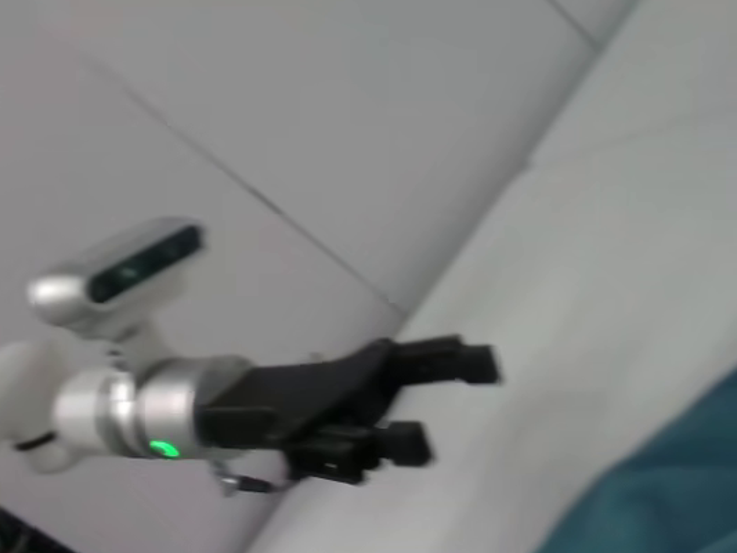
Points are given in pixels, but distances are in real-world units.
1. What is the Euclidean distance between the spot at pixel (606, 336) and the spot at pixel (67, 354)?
54.3 centimeters
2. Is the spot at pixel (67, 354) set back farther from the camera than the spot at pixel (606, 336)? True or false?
True
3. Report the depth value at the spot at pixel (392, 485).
67.6 centimeters
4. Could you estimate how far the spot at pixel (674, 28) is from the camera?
83.7 centimeters
